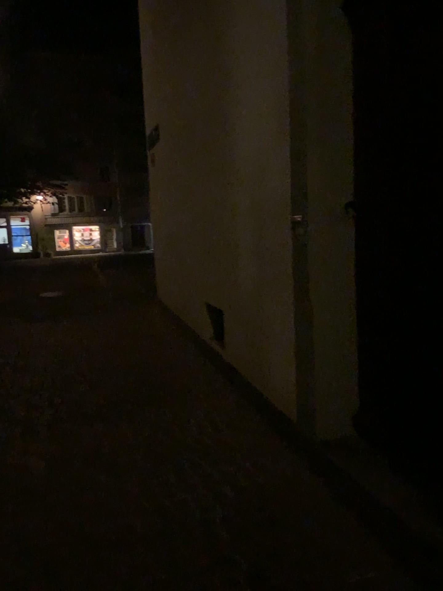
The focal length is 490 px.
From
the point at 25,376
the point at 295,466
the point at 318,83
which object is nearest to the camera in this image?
the point at 318,83

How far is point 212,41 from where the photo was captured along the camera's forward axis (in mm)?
3900

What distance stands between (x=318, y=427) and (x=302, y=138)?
158 centimetres

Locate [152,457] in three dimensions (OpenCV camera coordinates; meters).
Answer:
(-0.41, 1.02, 2.97)

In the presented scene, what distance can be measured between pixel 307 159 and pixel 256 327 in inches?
52.9

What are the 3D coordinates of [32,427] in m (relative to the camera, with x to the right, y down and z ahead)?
(-1.33, 0.98, 3.48)

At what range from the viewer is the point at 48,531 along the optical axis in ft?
7.65

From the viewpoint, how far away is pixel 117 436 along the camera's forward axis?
3.25 metres

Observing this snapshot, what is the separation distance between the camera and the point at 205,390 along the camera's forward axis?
13.1 ft

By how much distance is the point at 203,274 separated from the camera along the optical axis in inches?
187

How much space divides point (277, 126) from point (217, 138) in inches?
51.3

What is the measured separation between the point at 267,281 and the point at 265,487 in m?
1.26

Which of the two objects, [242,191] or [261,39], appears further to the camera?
[242,191]

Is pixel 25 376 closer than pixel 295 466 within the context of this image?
No

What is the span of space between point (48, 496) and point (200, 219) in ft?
9.21

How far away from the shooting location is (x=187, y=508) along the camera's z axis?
96.9 inches

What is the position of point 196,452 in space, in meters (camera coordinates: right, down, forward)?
(-0.15, 1.00, 3.00)

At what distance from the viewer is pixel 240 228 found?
366 centimetres

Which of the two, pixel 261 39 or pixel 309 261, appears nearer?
pixel 309 261

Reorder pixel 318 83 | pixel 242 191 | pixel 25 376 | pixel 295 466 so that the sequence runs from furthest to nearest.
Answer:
pixel 25 376
pixel 242 191
pixel 295 466
pixel 318 83

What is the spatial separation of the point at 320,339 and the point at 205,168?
228 cm

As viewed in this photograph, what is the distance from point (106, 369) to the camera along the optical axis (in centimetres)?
463

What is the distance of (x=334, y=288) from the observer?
2.67 meters
